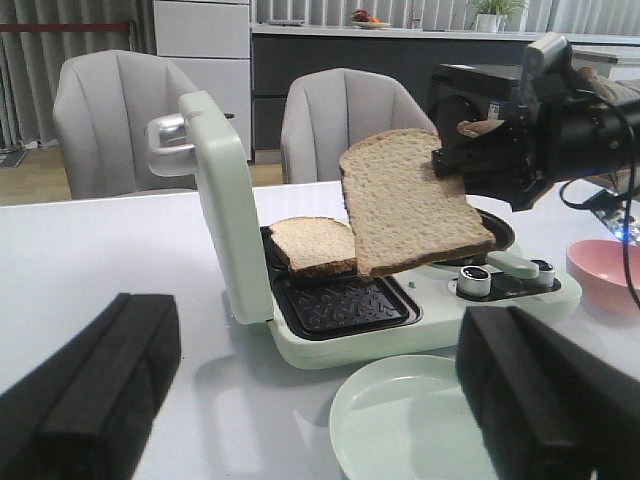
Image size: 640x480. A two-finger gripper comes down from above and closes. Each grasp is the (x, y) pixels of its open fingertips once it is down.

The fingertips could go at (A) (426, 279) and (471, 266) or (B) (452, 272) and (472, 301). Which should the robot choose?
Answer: B

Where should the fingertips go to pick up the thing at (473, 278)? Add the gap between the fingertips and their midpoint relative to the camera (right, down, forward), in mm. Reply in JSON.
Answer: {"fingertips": [[447, 281], [500, 293]], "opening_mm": 54, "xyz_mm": [161, 73, 519]}

